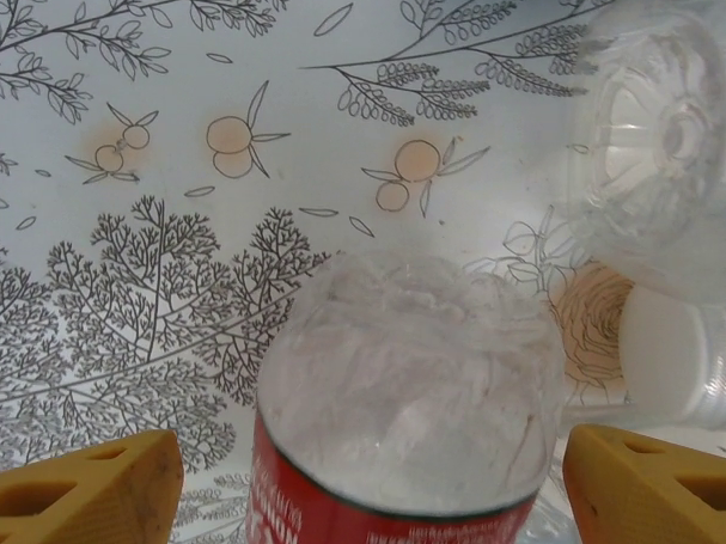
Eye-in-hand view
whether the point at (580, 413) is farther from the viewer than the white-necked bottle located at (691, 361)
Yes.
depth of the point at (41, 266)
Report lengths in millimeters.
125 millimeters.
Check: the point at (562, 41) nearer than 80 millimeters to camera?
No.
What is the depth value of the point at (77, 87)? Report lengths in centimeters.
11 centimeters.
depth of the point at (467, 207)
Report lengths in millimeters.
127 millimeters.
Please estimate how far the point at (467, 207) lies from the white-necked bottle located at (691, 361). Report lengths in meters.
0.06 meters.
